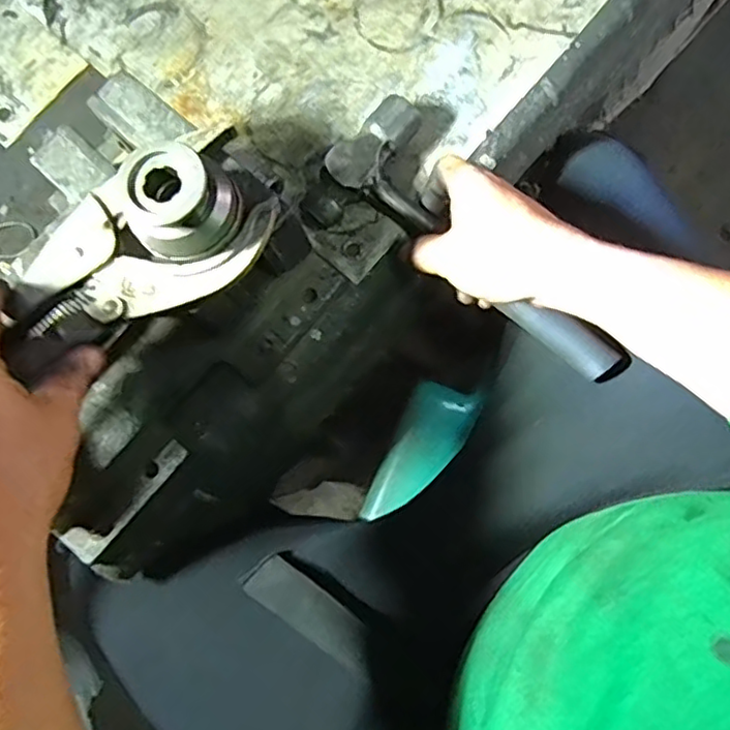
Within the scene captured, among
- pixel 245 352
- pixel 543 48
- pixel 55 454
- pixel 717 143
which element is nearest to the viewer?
pixel 55 454

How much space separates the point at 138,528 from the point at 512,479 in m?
0.257

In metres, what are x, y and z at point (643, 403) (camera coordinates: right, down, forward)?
(0.195, 0.027, 0.445)

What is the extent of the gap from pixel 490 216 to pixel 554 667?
0.258m

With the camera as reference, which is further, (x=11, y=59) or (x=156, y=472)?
(x=11, y=59)

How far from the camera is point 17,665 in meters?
0.258

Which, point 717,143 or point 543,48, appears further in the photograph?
point 717,143

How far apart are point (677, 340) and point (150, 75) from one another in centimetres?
42.7

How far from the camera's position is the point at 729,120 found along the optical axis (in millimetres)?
1029

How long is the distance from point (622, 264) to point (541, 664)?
0.733 feet

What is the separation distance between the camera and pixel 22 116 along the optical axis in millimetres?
507

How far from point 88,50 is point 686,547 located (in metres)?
0.533

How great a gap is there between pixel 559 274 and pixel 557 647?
211mm

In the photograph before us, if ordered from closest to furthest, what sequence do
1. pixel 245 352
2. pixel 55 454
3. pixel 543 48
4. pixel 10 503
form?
1. pixel 10 503
2. pixel 55 454
3. pixel 245 352
4. pixel 543 48

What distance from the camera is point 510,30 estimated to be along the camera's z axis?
49.2 centimetres

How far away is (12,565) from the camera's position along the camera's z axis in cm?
27.3

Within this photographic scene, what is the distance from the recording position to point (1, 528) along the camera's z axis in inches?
10.78

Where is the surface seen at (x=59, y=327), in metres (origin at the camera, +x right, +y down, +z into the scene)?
(-0.165, -0.021, 0.363)

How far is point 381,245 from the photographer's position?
47.3 centimetres

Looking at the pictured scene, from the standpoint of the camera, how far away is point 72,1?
51.6 cm

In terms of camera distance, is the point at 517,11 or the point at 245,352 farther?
the point at 517,11

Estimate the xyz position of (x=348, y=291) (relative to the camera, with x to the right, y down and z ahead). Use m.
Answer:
(-0.011, -0.053, 0.468)

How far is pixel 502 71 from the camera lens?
1.600 ft
